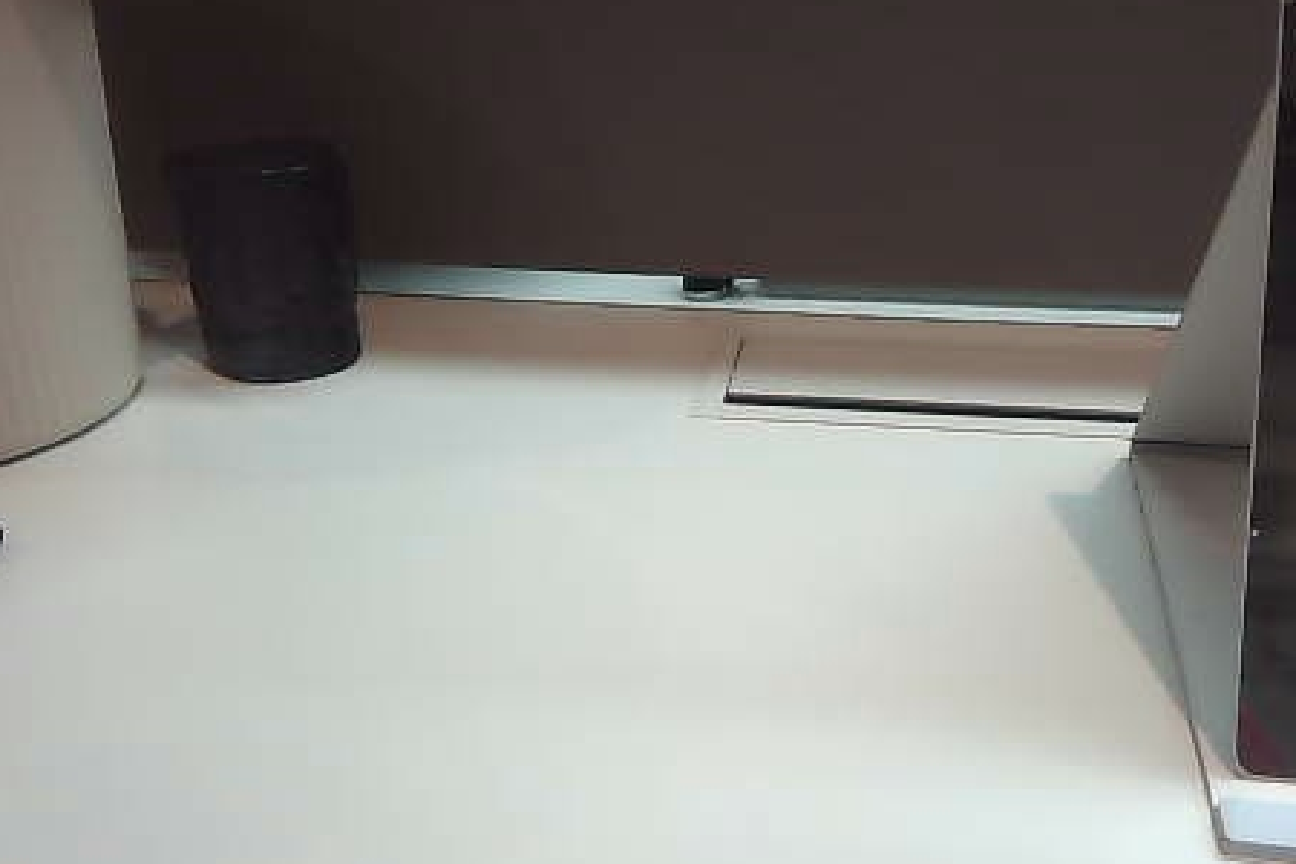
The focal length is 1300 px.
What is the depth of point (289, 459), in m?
0.560
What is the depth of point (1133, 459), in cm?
56.0
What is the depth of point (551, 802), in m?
0.362
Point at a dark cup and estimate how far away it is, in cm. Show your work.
Position in the image: (266, 205)
Edges: (254, 141), (278, 382)
Apparent size = √((278 − 254)² + (382 − 141)²) = 242 px
Real size ≈ 11.1 cm
Depth = focal length × real size ÷ apparent size = 1300 × 11.1 ÷ 242 = 59.6 cm
